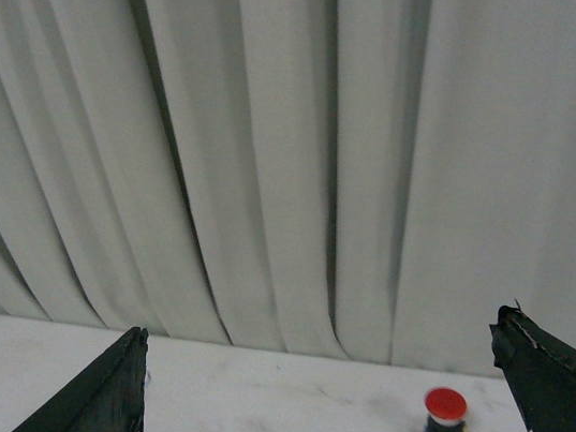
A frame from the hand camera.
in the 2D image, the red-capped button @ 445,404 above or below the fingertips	below
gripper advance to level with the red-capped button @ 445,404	19 cm
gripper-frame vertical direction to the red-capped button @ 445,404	down
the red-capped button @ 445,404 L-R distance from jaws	right by 16 cm
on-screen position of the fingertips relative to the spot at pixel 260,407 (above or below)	above
